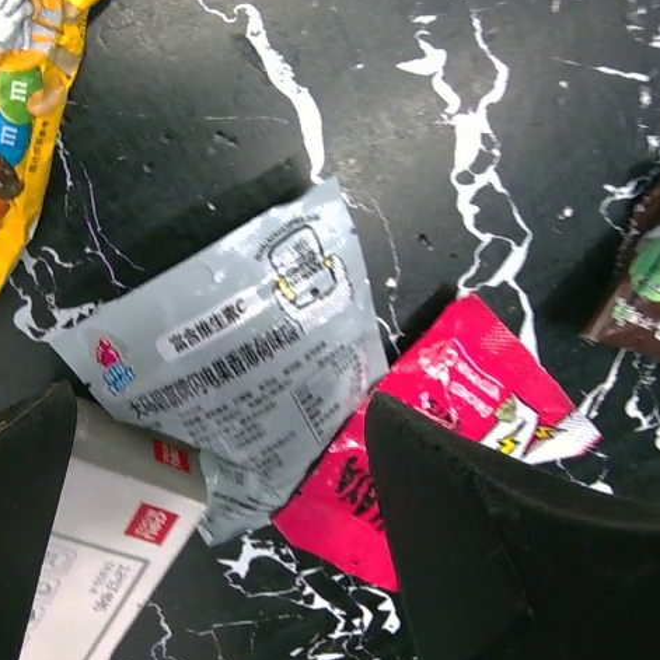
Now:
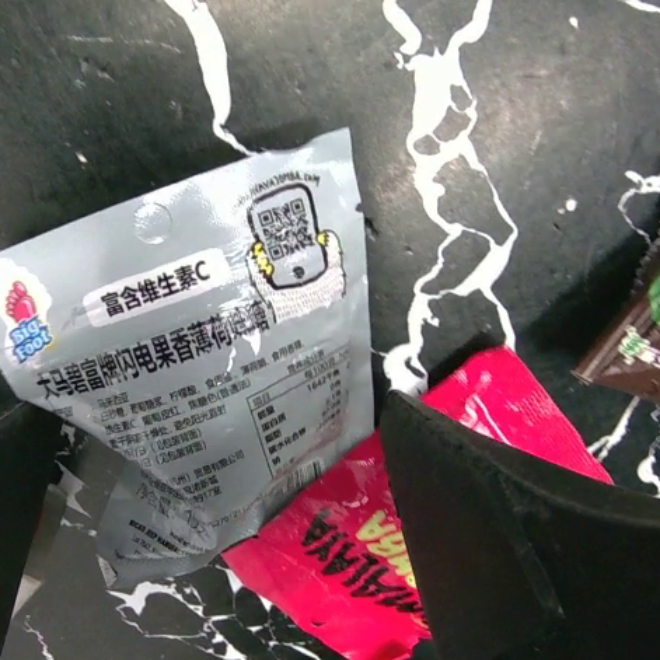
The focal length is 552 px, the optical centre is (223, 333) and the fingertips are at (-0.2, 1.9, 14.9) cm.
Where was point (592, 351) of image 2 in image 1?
[592, 319]
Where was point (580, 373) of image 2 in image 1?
[588, 336]
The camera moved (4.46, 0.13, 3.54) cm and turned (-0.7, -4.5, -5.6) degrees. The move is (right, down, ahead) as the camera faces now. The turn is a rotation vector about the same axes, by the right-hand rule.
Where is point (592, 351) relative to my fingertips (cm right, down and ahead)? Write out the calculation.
Same point in image 1: (592, 319)
Lens distortion: small
With the camera's turn undone = (592, 319) rotated by (0.7, 4.5, 5.6) degrees = (658, 352)
Parallax in x = 658 - 592 = 66 px
Pixels from centre = 658 - 223 = 435 px
Depth = (focal length * move right - pixels from centre * move ahead) / parallax = (552 * 4.46 - 435 * 3.54) / 66 = (2461.92 - 1539.9) / 66 = 922.02 / 66 = 14.0 cm
Right of the camera = (x - centre x) * depth / focal length = (592 - 223) * 14.0 / 552 = 9.4 cm
Down from the camera = (y - centre y) * depth / focal length = (351 - 333) * 14.0 / 552 = 0.5 cm
From the fingertips = (right, down, depth) - fingertips = (9.4, 0.5, 14.0) - (-0.2, 1.9, 14.9) = (9.6, -1.4, -0.9) cm
Between the fingers? no
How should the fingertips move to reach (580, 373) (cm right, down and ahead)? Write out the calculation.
Same point in image 1: (588, 336)
Lens distortion: small
With the camera's turn undone = (588, 336) rotated by (0.7, 4.5, 5.6) degrees = (652, 369)
Parallax in x = 652 - 580 = 72 px
Pixels from centre = 652 - 223 = 429 px
Depth = (focal length * move right - pixels from centre * move ahead) / parallax = (552 * 4.46 - 429 * 3.54) / 72 = (2461.92 - 1518.66) / 72 = 943.26 / 72 = 13.1 cm
Right of the camera = (x - centre x) * depth / focal length = (580 - 223) * 13.1 / 552 = 8.5 cm
Down from the camera = (y - centre y) * depth / focal length = (373 - 333) * 13.1 / 552 = 0.9 cm
From the fingertips = (right, down, depth) - fingertips = (8.5, 0.9, 13.1) - (-0.2, 1.9, 14.9) = (8.7, -1.0, -1.8) cm
Between the fingers? no
